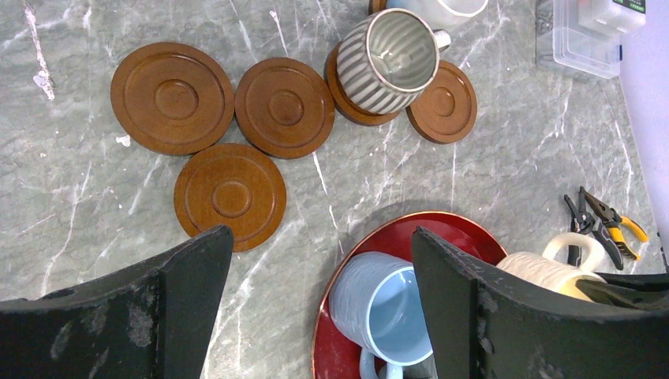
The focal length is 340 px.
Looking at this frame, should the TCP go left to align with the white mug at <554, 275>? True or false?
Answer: False
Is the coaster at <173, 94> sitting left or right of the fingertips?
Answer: Left
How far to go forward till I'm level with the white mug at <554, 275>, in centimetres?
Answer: 7.4 centimetres
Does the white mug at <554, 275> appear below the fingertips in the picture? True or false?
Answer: True
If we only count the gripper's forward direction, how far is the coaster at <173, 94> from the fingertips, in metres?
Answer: 0.199 metres
